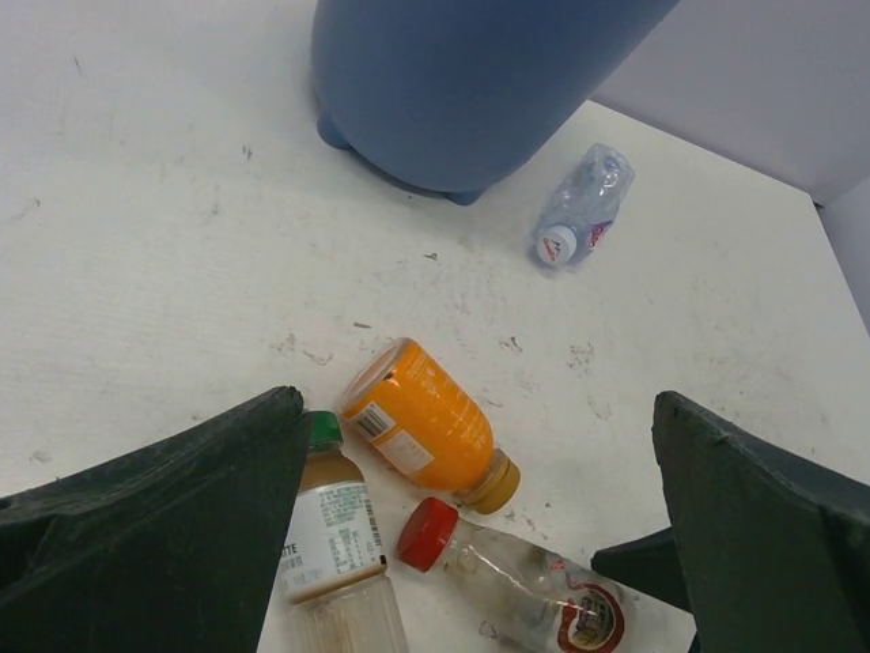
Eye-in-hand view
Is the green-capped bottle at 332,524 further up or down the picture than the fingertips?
The green-capped bottle at 332,524 is further down in the picture.

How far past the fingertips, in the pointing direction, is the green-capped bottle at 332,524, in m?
Roughly 0.031 m ahead of the tips.

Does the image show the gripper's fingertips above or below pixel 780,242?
In the image, the gripper's fingertips are below pixel 780,242.

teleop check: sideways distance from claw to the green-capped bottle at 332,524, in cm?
It's 7.8 cm to the left.

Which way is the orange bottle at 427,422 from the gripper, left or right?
Left.

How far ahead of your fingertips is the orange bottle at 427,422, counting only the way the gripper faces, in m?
Approximately 0.091 m.

